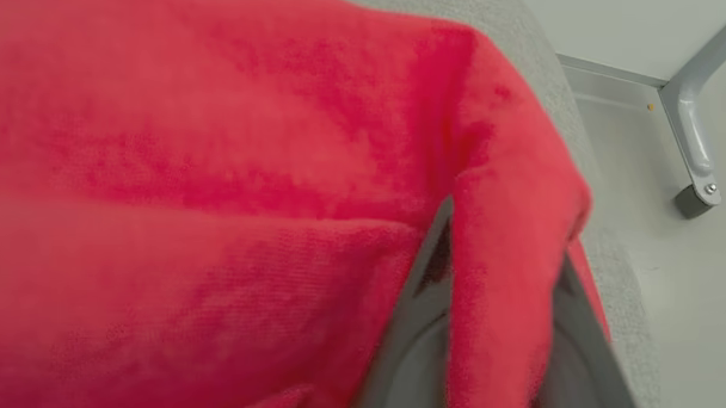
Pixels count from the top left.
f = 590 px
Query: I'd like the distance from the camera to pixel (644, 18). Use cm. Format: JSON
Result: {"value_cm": 67.0}
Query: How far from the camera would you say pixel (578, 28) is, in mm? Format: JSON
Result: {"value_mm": 684}
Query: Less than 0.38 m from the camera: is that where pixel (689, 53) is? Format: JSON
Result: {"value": false}
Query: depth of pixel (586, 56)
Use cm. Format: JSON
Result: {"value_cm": 73.5}
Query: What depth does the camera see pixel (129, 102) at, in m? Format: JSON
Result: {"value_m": 0.154}
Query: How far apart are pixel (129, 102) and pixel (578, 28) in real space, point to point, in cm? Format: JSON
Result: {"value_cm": 64.9}
